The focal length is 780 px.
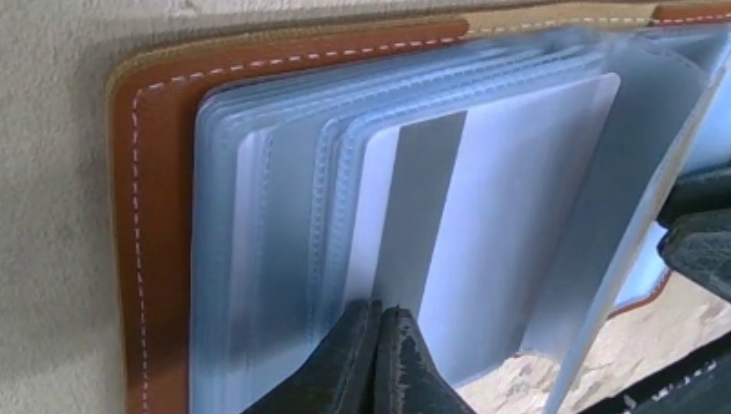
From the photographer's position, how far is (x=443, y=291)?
0.519ft

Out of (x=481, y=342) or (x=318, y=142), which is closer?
(x=318, y=142)

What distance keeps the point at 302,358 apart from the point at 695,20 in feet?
0.33

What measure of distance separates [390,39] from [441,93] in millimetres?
12

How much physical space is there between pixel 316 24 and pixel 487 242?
6.0 cm

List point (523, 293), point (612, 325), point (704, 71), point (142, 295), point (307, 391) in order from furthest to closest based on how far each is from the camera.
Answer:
point (612, 325) > point (523, 293) > point (704, 71) > point (142, 295) > point (307, 391)

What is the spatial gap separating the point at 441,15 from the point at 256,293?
55mm

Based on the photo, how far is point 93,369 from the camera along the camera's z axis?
0.465ft

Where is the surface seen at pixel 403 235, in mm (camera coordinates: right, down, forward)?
(7, 5, 140)

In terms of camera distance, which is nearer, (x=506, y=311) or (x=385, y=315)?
(x=385, y=315)

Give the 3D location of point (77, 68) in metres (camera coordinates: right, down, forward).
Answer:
(-0.038, -0.018, 0.105)

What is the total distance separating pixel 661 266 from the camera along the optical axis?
21.6cm

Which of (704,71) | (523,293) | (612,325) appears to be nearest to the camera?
(704,71)

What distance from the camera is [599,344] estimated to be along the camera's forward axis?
0.24 metres

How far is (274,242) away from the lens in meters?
0.13

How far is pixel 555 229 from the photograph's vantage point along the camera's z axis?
168mm

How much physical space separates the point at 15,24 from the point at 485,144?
0.249ft

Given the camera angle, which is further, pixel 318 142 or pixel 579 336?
pixel 579 336

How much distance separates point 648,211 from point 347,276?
7.2 centimetres

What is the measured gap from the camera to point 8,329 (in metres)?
0.13

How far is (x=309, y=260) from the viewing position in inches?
5.23

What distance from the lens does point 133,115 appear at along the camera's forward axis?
0.350ft

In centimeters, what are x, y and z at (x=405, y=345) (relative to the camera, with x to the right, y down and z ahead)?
(0.6, 2.1, 11.8)
